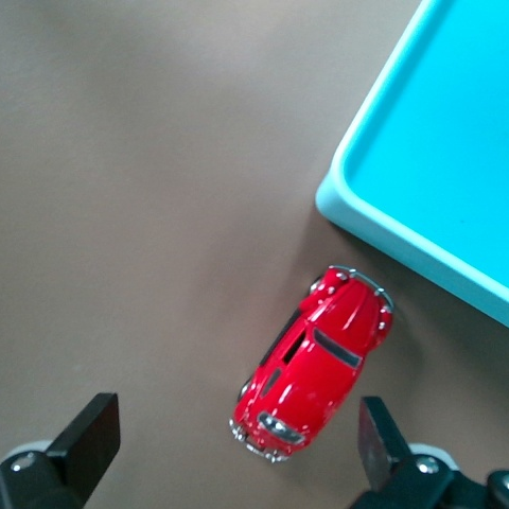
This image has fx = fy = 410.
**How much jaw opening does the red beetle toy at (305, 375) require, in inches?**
1.4

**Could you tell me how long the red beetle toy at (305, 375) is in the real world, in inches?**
3.2

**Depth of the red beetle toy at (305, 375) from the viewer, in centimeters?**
14.6

